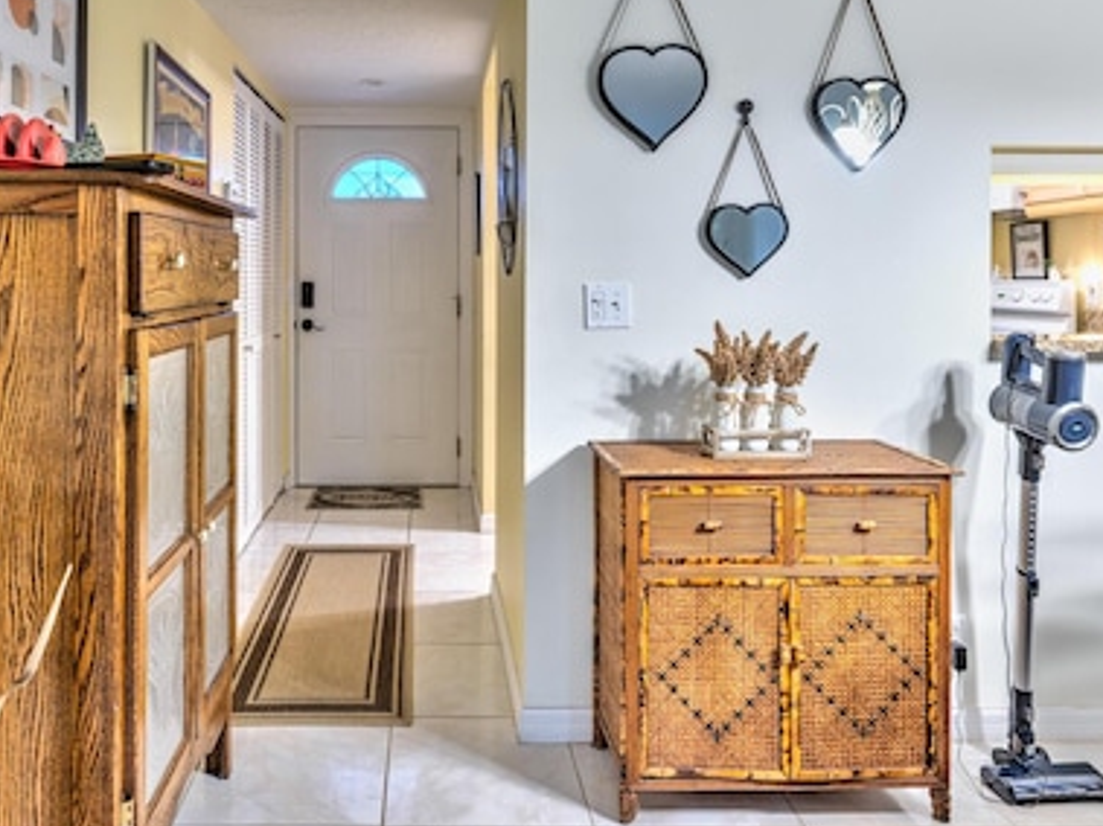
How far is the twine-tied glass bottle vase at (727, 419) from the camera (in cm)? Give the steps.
Edge pixels: (727, 386), (723, 453)
Physical size ≈ 15.5 cm
Size in pixels = √((727 − 723)² + (453 − 386)²) = 67 px
Focal length ≈ 920 px
Distance from the camera = focal length × physical size ÷ size in pixels = 920 × 15.5 ÷ 67 = 212.8 cm
